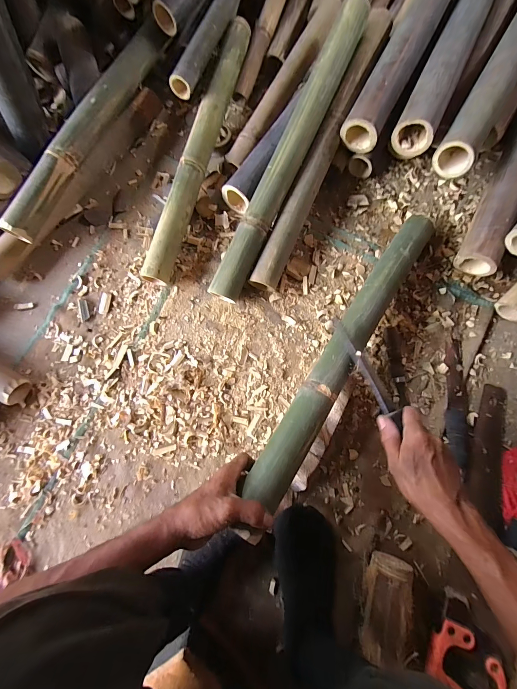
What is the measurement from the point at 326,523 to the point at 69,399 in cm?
53.5

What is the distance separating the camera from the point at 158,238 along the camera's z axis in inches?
22.94

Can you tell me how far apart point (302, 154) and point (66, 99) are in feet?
2.07

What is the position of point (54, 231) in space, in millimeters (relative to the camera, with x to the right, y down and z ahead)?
(-452, -252, 658)

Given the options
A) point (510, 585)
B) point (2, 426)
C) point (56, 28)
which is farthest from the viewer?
point (56, 28)

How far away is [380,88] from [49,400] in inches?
34.77

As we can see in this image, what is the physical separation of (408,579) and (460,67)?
920 mm

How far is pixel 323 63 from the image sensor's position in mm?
572

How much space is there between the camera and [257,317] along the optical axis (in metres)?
0.62

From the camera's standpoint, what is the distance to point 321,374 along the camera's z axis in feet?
1.55

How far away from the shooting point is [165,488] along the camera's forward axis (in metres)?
0.55

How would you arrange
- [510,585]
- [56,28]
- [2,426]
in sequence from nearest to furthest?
[510,585] → [2,426] → [56,28]

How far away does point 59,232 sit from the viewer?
66.3 cm

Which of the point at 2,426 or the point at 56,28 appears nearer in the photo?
the point at 2,426

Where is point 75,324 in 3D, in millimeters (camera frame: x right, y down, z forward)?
(-380, -42, 620)

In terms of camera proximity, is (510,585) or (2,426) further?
(2,426)

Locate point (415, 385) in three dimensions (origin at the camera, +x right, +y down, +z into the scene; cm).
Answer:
(30.3, 7.9, 57.1)

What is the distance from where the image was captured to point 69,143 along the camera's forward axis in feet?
1.93

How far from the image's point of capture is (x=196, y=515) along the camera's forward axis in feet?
1.17

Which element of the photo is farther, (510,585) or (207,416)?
(207,416)

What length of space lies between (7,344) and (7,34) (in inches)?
22.27

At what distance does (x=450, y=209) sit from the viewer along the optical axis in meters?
0.65

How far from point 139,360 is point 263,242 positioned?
1.126ft
